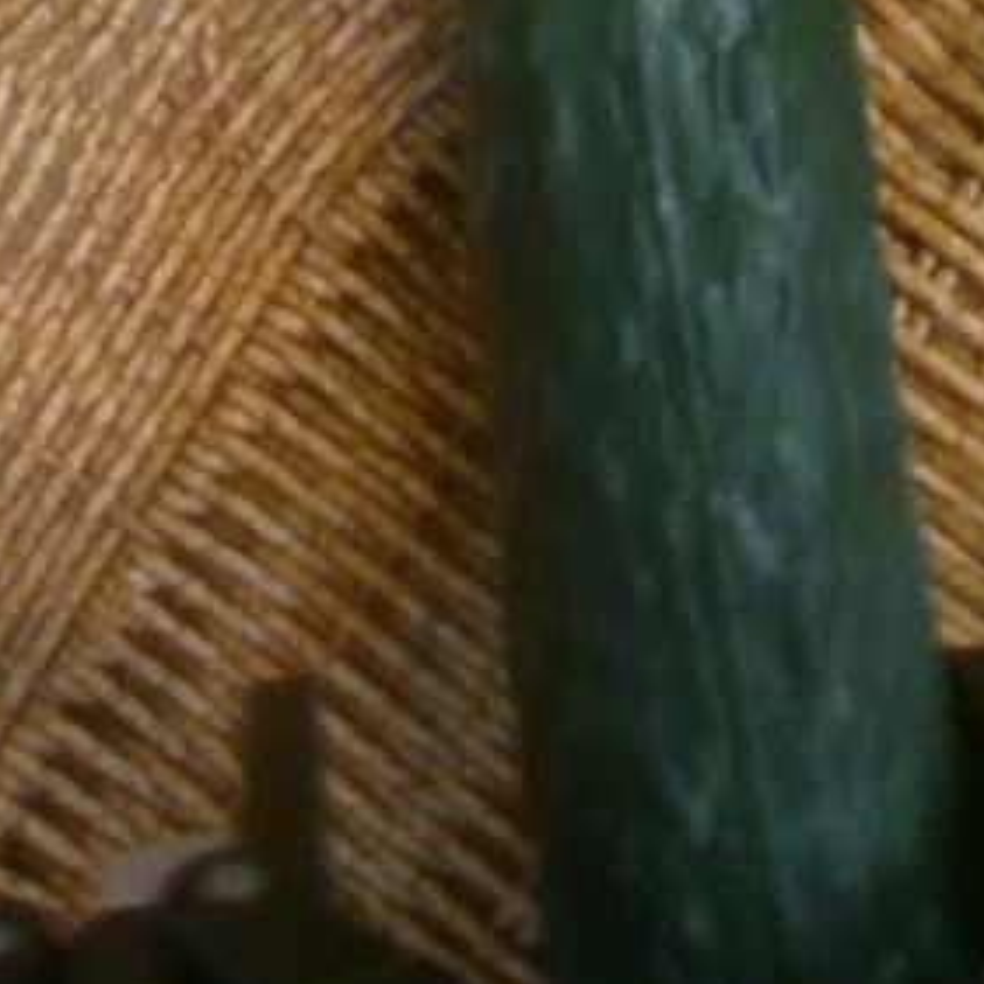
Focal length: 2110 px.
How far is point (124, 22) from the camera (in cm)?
22.0
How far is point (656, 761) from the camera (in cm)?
17.7
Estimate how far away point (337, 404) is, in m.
0.235
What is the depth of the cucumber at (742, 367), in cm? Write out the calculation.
Physical span ≈ 3.7 cm
Edge pixels: (496, 402), (891, 347)
Apparent span = √((891 − 496)² + (402 − 347)²) = 399 px
Depth = focal length × physical span ÷ apparent span = 2110 × 3.7 ÷ 399 = 19.6 cm
